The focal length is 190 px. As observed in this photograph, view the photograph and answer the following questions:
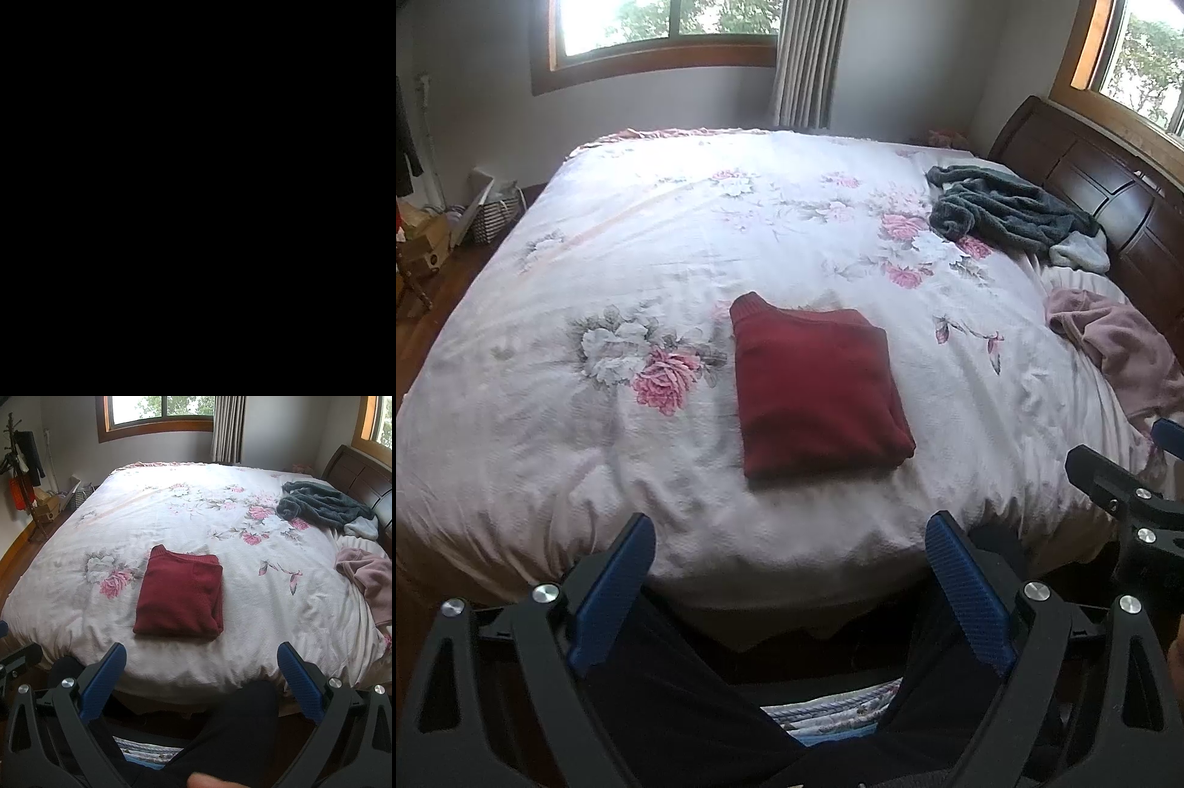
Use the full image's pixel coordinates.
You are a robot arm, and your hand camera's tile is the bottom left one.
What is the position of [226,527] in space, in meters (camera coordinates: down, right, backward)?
(-0.289, 0.132, -0.781)

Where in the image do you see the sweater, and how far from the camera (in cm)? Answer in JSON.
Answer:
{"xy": [179, 598], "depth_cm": 50.0}

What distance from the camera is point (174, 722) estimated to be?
2.052 feet

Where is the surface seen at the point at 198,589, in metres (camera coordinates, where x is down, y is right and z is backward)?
(-0.009, 0.008, -0.520)

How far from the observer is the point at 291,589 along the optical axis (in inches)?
22.15

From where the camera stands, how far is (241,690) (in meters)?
0.39

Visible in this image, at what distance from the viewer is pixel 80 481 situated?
178.6 centimetres

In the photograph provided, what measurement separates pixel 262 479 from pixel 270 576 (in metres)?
1.01

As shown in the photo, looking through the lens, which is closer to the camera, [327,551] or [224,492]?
[327,551]

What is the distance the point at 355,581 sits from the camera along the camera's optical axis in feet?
1.81

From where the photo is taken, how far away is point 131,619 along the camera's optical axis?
1.639 ft

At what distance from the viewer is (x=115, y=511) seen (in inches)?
35.00

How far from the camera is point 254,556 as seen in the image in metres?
0.66

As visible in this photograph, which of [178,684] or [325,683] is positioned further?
[178,684]

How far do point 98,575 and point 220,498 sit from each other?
2.554 ft

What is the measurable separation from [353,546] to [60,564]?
4.439ft

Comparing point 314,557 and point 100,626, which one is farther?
point 314,557

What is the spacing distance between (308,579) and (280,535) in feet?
0.83
